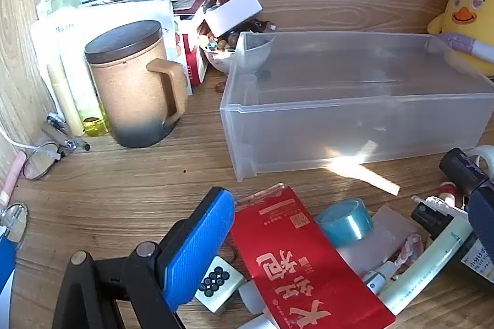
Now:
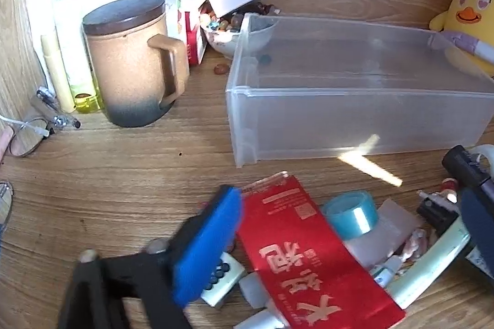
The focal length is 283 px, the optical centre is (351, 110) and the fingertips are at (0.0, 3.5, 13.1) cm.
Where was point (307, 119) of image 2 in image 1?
[301, 131]
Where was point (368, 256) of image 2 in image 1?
[361, 262]
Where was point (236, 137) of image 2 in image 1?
[234, 152]
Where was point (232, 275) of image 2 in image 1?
[231, 283]
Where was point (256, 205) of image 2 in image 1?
[252, 216]
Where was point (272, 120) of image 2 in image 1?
[268, 134]
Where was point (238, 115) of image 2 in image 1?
[234, 131]
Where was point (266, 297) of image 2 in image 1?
[261, 303]
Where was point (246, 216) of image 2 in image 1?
[242, 226]
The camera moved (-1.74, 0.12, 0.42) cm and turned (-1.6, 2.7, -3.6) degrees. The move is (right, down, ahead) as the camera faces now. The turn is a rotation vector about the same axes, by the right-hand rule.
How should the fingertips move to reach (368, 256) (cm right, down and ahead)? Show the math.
Same point in image 1: (361, 262)
Lens distortion: noticeable, but triangulation still works here
Corrected for the turn = (361, 262) rotated by (1.6, -2.7, 3.6) degrees = (338, 252)
Parallax in x = 338 - 368 = -30 px
Pixels from centre = 338 - 351 = -13 px
Depth = (focal length × move right - pixels from centre × move ahead) / parallax = (283 × (-1.74) - (-13) × 0.42) / (-30) = (-492.42 - (-5.46)) / (-30) = -486.96 / (-30) = 16.2 cm
Right of the camera ≈ 1.1 cm
Down from the camera ≈ 9.2 cm
From the fingertips = (right, down, depth) - fingertips = (1.1, 9.2, 16.2) - (0.0, 3.5, 13.1) = (1.1, 5.7, 3.1) cm
Between the fingers? no
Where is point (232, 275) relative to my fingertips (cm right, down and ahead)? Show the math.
Same point in image 1: (231, 283)
Lens distortion: too large to triangulate
Depth ≈ 13.3 cm
Right of the camera ≈ -6.9 cm
Down from the camera ≈ 9.6 cm
From the fingertips = (right, down, depth) - fingertips = (-6.9, 9.6, 13.3) - (0.0, 3.5, 13.1) = (-6.9, 6.1, 0.2) cm
Between the fingers? no
